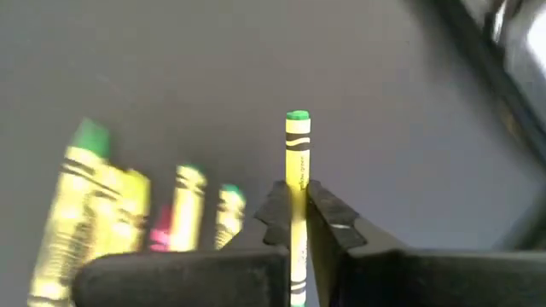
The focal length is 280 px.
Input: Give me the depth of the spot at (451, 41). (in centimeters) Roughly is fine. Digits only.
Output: 18
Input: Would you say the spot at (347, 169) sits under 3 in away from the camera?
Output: no
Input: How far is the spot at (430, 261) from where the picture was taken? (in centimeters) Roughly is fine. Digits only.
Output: 4
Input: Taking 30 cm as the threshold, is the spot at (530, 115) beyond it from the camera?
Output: no
